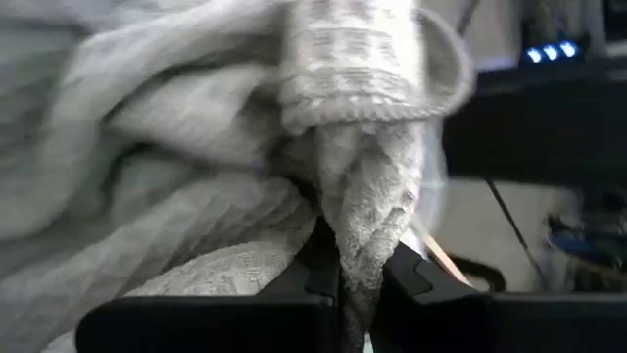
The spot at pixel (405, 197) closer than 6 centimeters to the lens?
no

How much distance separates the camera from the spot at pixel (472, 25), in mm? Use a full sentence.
Relative to the camera, the spot at pixel (472, 25) sits at a depth of 2208 millimeters.

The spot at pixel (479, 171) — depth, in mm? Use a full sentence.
Relative to the camera, the spot at pixel (479, 171) sits at a depth of 1782 millimeters.

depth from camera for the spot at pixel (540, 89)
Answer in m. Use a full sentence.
The spot at pixel (540, 89) appears at a camera distance of 1.574 meters.

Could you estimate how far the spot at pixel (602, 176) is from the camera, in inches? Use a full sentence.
From where the picture was taken, the spot at pixel (602, 176) is about 54.4 inches away.

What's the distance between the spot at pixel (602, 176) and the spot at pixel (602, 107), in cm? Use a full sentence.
The spot at pixel (602, 107) lies at a distance from the spot at pixel (602, 176) of about 30.9 centimeters.

